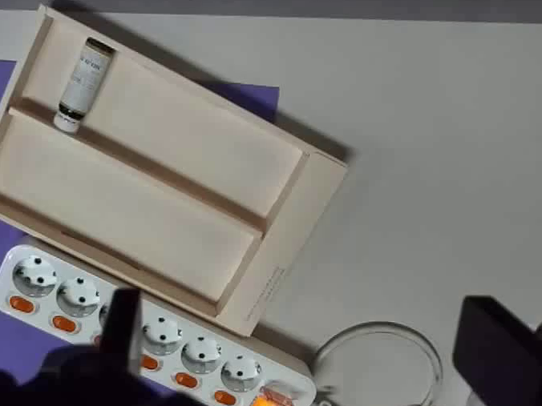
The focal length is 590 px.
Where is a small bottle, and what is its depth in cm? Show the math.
Location: (84, 81)
Edge pixels: (63, 131), (102, 43)
Size in pixels = sqrt((102 - 63)^2 + (131 - 43)^2) = 96 px
Real size: about 8.0 cm
Depth = focal length * real size / size in pixels = 590 * 8.0 / 96 = 49.2 cm
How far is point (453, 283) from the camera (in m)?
0.57
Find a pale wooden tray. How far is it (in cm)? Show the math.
Location: (298, 237)
Edge pixels: (4, 97), (302, 246)
Size in pixels = sqrt((302 - 4)^2 + (246 - 97)^2) = 333 px
Real size: about 28.8 cm
Depth = focal length * real size / size in pixels = 590 * 28.8 / 333 = 51.0 cm
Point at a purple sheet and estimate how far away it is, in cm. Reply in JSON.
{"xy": [20, 349], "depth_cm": 58.7}
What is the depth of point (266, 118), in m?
0.52
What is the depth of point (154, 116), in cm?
50.9
